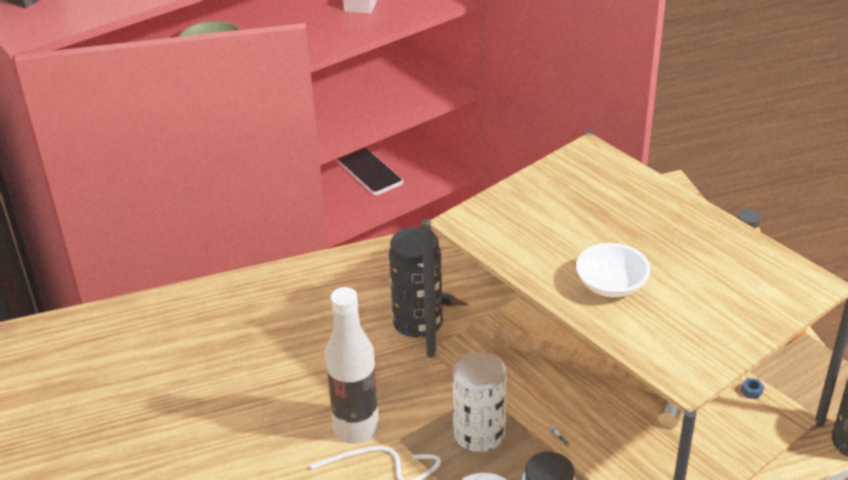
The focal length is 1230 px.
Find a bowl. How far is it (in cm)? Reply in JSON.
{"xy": [613, 269], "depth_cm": 147.0}
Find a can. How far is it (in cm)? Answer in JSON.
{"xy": [479, 401], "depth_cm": 150.3}
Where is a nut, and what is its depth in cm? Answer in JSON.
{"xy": [752, 384], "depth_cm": 162.8}
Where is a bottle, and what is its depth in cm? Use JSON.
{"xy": [351, 373], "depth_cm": 150.3}
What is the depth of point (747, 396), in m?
1.614
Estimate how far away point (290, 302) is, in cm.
179.7
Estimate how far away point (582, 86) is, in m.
2.180
